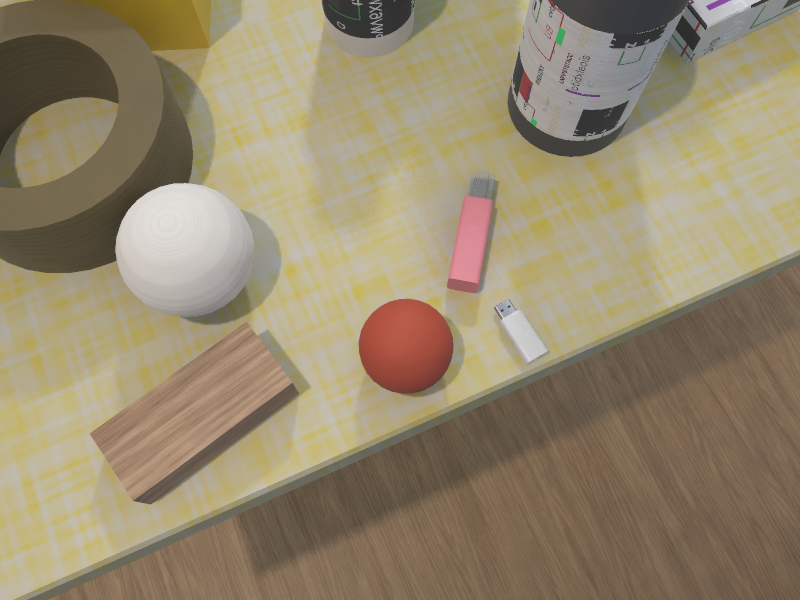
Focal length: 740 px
**Question:** Report the depth value at point (170,94). Give it in inches.
**Answer:** 13.2 in

**Question:** Please determine whether the ball @ (406,346) is closer to the camera than point (541,372).
**Answer:** yes

**Question:** I want to know how far the plug @ (472,233) is from the camera. Give it in inches.
**Answer:** 13.2 in

**Question:** Estimate how far from the lens point (670,22) is. Give it in inches.
**Answer:** 11.1 in

**Question:** Distance of point (579,55) from the lens, in inches?
**Answer:** 11.6 in

**Question:** Between point (750,315) and point (538,103), which is further from where the shot was taken?
**Answer:** point (750,315)

**Question:** I want to know how far point (612,81) is from the camera. Give it in inches.
**Answer:** 12.1 in

**Question:** how far apart the ball @ (406,346) and the plug @ (472,233)
Give it in inches.
**Answer:** 2.8 in

